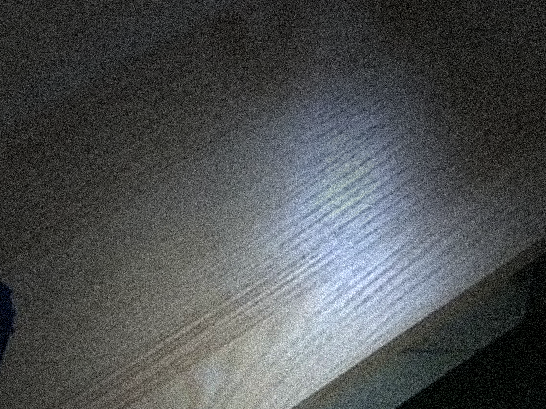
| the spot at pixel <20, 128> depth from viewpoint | 0.38 meters |
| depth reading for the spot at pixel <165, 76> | 0.38 meters |
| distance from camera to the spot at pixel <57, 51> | 0.40 meters |
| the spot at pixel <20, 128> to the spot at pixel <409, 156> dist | 0.19 meters |
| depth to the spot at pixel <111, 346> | 0.31 meters |
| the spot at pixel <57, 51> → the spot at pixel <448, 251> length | 0.23 meters |
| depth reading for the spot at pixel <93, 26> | 0.41 meters |
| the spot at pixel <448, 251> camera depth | 0.31 meters |
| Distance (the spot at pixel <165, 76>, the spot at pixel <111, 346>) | 0.14 meters |
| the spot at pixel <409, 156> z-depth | 0.34 meters |
